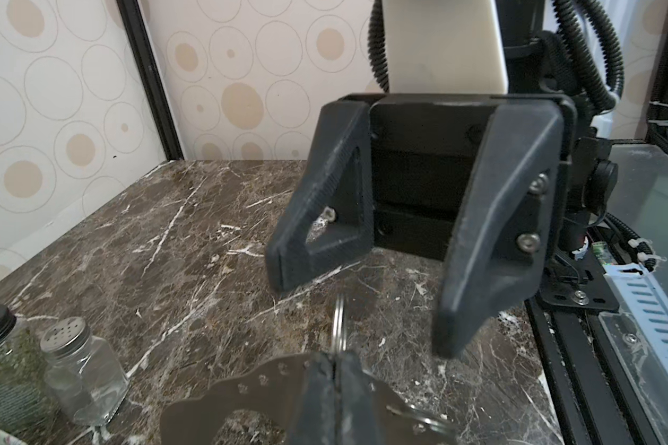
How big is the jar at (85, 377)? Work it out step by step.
Real size ≈ 9.3 cm
Endpoints: (52, 326), (111, 417)
Apparent size = √((111 − 52)² + (417 − 326)²) = 108 px
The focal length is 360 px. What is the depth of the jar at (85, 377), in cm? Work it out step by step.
Distance = focal length × real size ÷ apparent size = 360 × 9.3 ÷ 108 = 31.0 cm
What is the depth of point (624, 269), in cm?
39.9
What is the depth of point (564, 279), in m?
0.39
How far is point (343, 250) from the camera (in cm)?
14.2
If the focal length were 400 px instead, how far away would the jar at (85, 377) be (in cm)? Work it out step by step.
Distance = focal length × real size ÷ apparent size = 400 × 9.3 ÷ 108 = 34.4 cm
